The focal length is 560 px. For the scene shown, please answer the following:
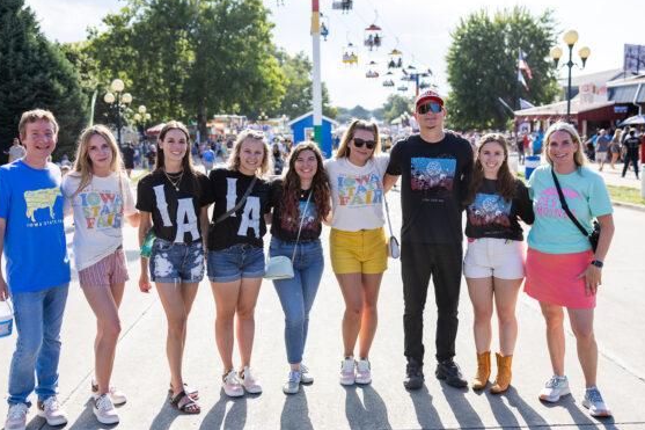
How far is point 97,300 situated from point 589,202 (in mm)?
3211

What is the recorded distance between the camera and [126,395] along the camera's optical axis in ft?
12.7

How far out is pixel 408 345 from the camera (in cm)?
414

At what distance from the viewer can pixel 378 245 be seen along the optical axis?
4.14 metres

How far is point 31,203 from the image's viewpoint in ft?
11.2

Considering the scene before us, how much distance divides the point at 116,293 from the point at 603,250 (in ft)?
10.4

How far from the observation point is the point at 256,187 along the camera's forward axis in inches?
157

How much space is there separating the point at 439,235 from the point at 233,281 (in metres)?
1.47

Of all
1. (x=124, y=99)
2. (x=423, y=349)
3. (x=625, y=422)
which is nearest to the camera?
(x=625, y=422)

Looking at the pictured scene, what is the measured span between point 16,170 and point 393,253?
252 cm

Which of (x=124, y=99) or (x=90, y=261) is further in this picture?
(x=124, y=99)

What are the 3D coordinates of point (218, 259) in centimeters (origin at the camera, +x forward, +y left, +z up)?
(383, 71, -30)

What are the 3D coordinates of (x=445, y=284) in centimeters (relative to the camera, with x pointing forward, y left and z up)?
(409, -89, -50)

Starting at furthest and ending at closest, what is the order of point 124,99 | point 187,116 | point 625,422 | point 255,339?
1. point 187,116
2. point 124,99
3. point 255,339
4. point 625,422

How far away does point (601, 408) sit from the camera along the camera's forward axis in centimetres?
351

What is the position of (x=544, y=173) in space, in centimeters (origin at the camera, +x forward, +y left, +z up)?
(384, -150, 28)

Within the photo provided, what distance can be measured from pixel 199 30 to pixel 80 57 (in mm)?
9588

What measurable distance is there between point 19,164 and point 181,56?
1697 inches

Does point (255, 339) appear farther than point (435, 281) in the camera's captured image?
Yes

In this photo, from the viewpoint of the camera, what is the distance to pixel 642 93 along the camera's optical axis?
1181 inches

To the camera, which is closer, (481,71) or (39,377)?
(39,377)

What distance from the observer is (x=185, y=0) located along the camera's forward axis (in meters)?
43.2

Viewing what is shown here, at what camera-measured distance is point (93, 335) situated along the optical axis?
16.9 ft
